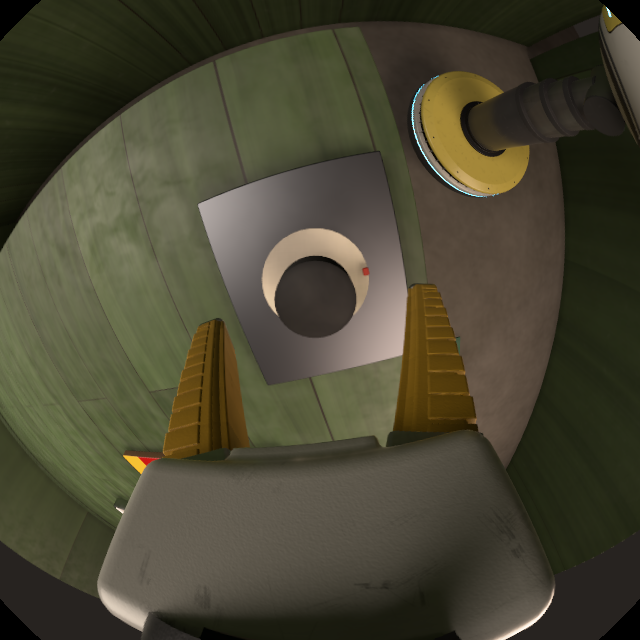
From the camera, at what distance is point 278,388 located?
1.061ft

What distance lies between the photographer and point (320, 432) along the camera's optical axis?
1.187 feet

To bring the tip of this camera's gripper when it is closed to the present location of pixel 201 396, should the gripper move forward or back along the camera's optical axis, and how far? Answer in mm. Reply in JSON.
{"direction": "back", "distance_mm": 81}

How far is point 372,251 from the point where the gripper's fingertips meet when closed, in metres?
0.11

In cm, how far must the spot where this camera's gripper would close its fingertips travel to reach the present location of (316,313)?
2.9

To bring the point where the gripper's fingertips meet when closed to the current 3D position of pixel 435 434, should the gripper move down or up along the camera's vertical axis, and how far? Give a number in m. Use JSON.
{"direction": "down", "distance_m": 0.028}

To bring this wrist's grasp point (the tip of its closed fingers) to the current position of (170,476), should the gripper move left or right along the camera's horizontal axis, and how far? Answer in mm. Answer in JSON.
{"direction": "left", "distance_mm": 32}

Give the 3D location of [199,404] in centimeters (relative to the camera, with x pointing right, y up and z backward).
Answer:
(-4.4, -3.1, -8.4)

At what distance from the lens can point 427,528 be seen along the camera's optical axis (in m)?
0.03

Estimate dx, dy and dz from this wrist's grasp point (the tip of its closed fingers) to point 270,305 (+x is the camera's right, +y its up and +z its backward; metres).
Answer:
(-0.047, 0.014, -0.085)

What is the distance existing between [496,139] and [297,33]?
0.89 m

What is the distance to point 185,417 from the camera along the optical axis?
77mm

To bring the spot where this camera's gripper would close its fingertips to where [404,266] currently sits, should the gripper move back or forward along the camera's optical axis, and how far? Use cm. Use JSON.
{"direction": "forward", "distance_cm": 7.2}

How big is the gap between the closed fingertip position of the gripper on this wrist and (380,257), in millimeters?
109

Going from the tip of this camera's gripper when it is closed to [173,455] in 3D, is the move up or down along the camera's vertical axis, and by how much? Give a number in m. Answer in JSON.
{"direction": "down", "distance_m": 0.041}

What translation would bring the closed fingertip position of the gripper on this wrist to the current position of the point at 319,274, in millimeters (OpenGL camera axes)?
(2, 33, -15)

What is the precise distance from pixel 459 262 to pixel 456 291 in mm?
136

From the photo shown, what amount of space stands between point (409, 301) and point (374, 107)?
20.5 cm

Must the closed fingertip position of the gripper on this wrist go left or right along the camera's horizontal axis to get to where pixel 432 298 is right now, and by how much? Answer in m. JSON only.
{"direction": "right", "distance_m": 0.063}

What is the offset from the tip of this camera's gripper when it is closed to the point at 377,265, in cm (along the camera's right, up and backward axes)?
(5.8, 5.2, -7.1)
